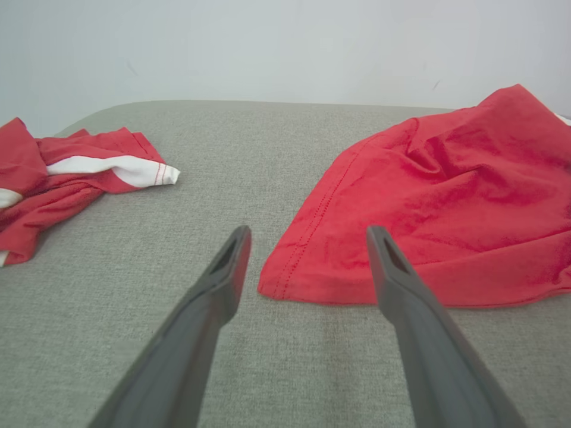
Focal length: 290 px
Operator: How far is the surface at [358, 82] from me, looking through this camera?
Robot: around 59.0 cm
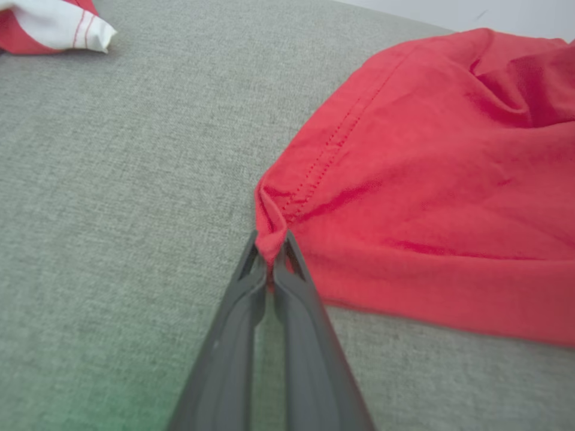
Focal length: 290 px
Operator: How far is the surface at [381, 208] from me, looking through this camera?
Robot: around 12.1 cm
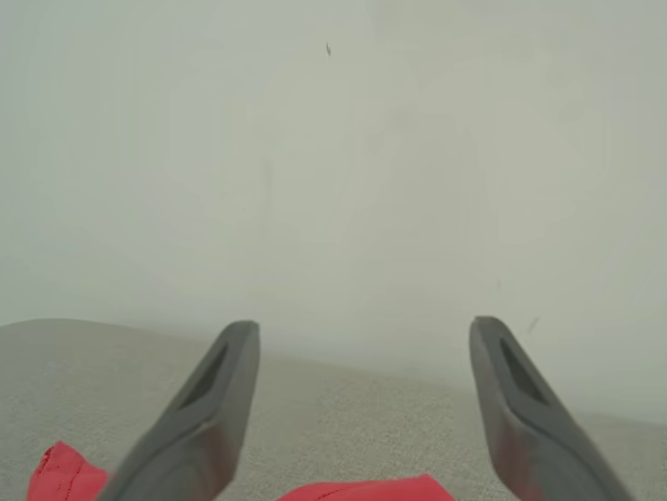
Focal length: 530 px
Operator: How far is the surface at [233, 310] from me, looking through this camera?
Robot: around 66.3 cm
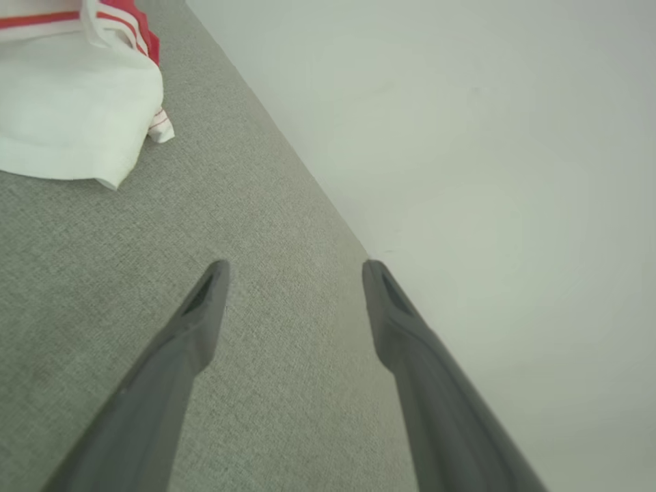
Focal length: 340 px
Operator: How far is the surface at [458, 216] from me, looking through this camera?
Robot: around 66.2 cm
